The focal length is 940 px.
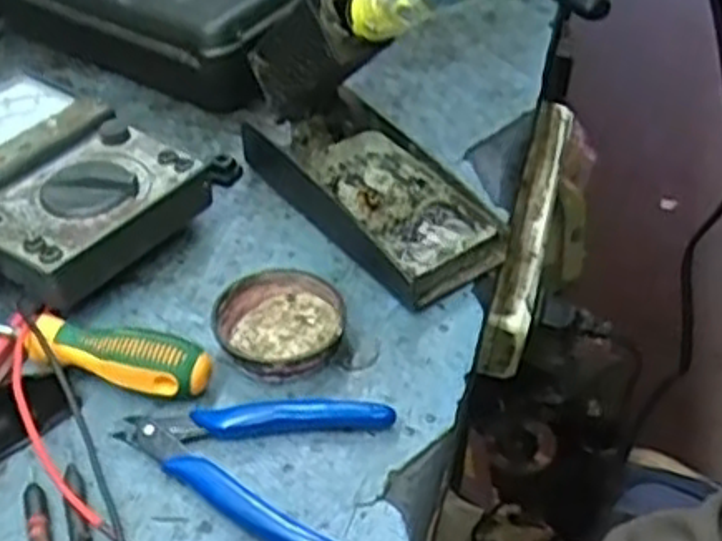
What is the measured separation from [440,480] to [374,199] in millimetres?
168

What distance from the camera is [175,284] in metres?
0.500

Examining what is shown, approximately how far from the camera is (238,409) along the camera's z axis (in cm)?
42.8

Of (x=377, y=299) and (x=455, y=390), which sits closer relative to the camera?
(x=455, y=390)

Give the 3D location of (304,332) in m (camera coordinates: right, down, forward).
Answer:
(-0.028, 0.031, 0.467)

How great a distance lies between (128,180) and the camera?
0.483 meters

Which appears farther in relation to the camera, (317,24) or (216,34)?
(216,34)

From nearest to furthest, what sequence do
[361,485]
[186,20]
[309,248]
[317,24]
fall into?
[361,485] < [317,24] < [309,248] < [186,20]

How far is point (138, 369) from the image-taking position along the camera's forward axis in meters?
0.429

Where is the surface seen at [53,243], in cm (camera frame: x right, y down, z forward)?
(-14.9, -1.3, 45.6)

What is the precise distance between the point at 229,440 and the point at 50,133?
210mm

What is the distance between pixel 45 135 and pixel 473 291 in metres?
0.248

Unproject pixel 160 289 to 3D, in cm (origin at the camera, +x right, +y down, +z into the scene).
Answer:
(-10.6, 1.0, 49.9)

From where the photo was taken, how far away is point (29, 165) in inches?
19.91

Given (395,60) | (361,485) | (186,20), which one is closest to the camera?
(361,485)

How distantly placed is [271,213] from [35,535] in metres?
0.226

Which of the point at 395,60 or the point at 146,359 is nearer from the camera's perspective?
the point at 146,359

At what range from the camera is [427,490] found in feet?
1.353

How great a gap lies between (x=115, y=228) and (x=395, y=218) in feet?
0.492

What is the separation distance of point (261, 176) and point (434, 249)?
0.389 ft

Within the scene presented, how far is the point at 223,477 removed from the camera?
0.400m

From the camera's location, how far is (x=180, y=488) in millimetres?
406

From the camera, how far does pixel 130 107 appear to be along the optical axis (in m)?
0.626
